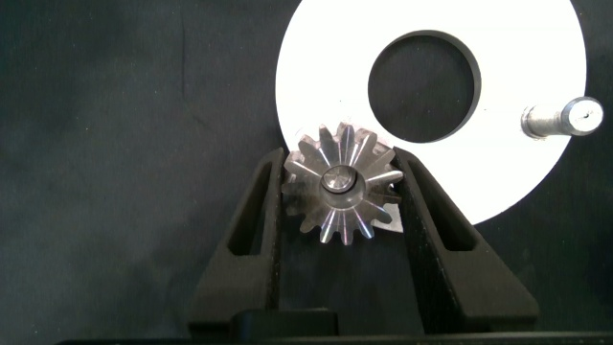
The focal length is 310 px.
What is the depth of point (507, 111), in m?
0.136
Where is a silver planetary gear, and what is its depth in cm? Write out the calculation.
Pixel: (337, 191)
Edges: (336, 231), (349, 125)
Apparent size = √((349 − 336)² + (231 − 125)²) = 107 px
Actual size ≈ 3.7 cm
Depth = focal length × actual size / apparent size = 310 × 3.7 / 107 = 10.7 cm
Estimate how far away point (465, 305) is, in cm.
6.4
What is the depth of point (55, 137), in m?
0.167
